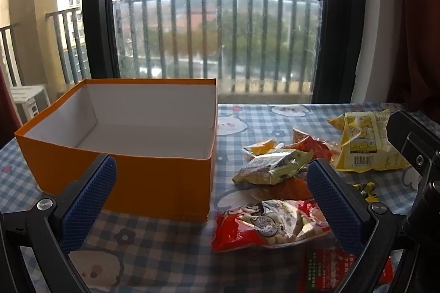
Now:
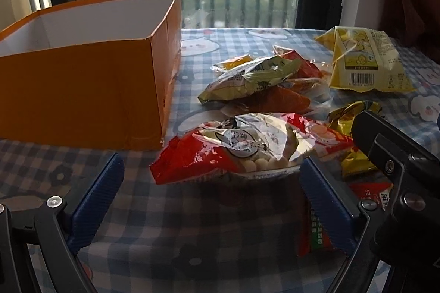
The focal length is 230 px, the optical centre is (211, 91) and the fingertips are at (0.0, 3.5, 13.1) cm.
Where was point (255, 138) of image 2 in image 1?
[275, 222]
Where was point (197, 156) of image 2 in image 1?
[239, 235]
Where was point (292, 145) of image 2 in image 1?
[299, 226]
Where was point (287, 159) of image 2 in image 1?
[296, 236]
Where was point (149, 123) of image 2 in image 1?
[200, 208]
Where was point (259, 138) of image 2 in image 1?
[278, 221]
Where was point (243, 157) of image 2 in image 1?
[268, 236]
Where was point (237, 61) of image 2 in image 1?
[263, 147]
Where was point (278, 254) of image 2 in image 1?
[285, 292]
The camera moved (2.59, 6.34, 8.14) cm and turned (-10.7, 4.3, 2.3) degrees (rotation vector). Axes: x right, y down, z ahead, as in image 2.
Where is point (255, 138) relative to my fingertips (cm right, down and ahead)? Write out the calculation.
Same point in image 1: (275, 222)
Lens distortion: too large to triangulate
Depth by eye ≈ 16.1 cm
Right of the camera = (x − centre x) × depth ÷ focal length = (255 − 211) × 16.1 ÷ 230 = 3.1 cm
Down from the camera = (y − centre y) × depth ÷ focal length = (138 − 91) × 16.1 ÷ 230 = 3.3 cm
Offset = (right, down, depth) − fingertips = (3.1, 3.3, 16.1) − (0.0, 3.5, 13.1) = (3.1, -0.2, 3.0) cm
Between the fingers? no
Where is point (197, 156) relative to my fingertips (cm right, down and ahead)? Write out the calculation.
Same point in image 1: (239, 235)
Lens distortion: too large to triangulate
Depth by eye ≈ 14.1 cm
Right of the camera = (x − centre x) × depth ÷ focal length = (197 − 211) × 14.1 ÷ 230 = -0.9 cm
Down from the camera = (y − centre y) × depth ÷ focal length = (156 − 91) × 14.1 ÷ 230 = 4.0 cm
Offset = (right, down, depth) − fingertips = (-0.9, 4.0, 14.1) − (0.0, 3.5, 13.1) = (-0.9, 0.5, 1.0) cm
Between the fingers? maybe
